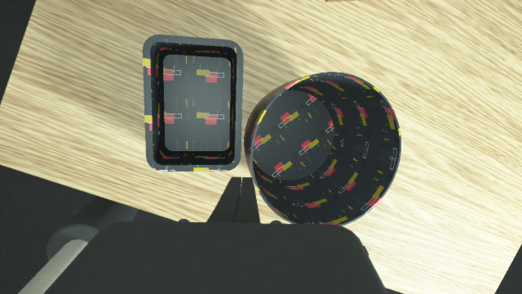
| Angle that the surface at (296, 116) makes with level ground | 0° |
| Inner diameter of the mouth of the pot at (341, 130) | 185 mm |
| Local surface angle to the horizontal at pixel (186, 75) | 0° |
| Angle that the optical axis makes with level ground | 76° |
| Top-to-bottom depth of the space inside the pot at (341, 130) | 156 mm |
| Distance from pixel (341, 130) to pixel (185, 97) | 262 mm |
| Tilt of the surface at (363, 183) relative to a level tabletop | 88° |
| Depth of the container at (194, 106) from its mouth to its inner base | 97 mm |
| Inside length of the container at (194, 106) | 147 mm |
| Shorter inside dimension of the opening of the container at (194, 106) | 101 mm |
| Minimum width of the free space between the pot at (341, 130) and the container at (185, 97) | 5 mm |
